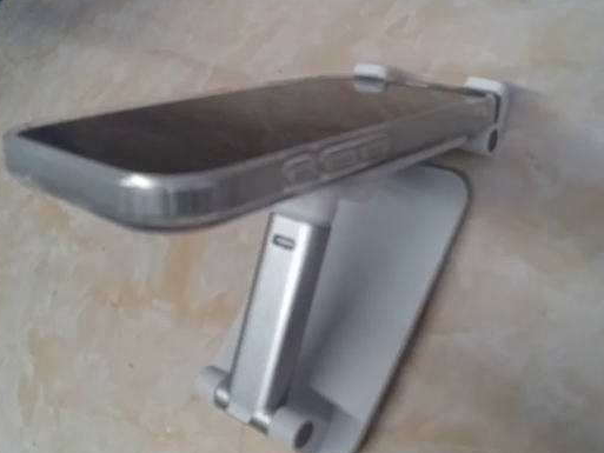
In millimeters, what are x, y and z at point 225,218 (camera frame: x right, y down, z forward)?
(-14, -2, 112)

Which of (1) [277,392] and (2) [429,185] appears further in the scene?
(2) [429,185]

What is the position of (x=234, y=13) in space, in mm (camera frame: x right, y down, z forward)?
(-39, -123, 336)

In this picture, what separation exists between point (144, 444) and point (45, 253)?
13.7cm

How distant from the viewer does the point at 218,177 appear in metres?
0.110

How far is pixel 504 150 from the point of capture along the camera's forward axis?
8.44 inches

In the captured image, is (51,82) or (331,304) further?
(51,82)

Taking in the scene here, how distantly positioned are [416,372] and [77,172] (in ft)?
0.415

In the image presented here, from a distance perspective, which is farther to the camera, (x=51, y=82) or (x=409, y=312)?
(x=51, y=82)

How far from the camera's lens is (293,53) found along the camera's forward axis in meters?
0.294

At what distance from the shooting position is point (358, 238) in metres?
0.226

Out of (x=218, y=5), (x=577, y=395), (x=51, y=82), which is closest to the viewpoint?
(x=577, y=395)

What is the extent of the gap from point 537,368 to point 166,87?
24.9cm

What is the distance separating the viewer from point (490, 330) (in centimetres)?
18.7

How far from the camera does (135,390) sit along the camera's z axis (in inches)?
9.54

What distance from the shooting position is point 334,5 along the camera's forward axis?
0.976ft

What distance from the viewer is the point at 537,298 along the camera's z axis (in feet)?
0.604

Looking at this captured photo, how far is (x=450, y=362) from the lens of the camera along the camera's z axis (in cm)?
18.8

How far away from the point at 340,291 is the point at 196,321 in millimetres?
65

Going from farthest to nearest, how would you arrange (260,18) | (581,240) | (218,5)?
(218,5), (260,18), (581,240)

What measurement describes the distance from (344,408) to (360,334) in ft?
0.088

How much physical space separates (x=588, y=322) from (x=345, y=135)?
9.9 cm

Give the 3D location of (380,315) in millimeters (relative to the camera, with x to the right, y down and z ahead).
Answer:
(27, 31, 207)
